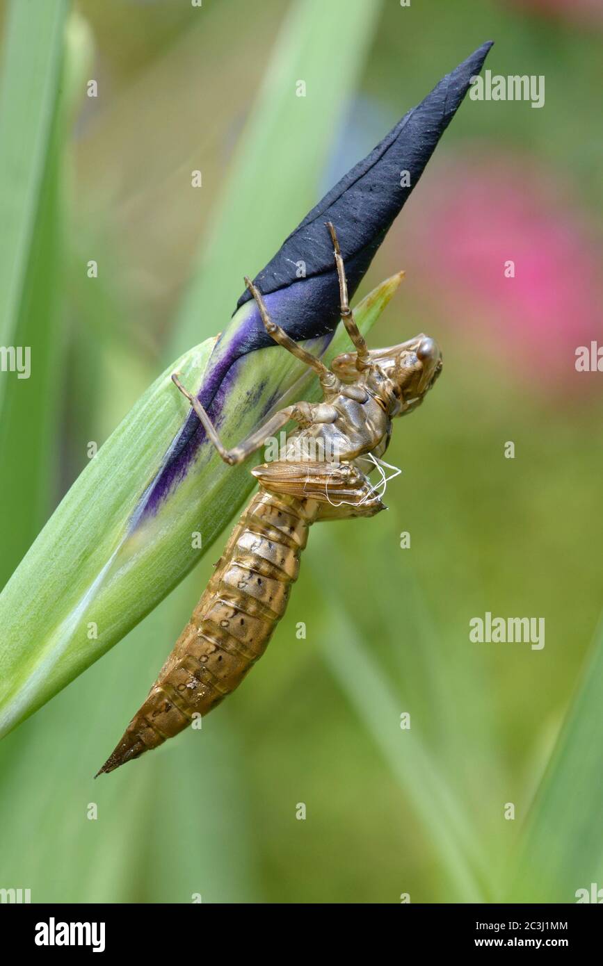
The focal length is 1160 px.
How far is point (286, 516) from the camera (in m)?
0.098
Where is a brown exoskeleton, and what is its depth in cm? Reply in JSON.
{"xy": [284, 516], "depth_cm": 9.8}
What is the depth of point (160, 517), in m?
0.077
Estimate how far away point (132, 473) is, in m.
0.077
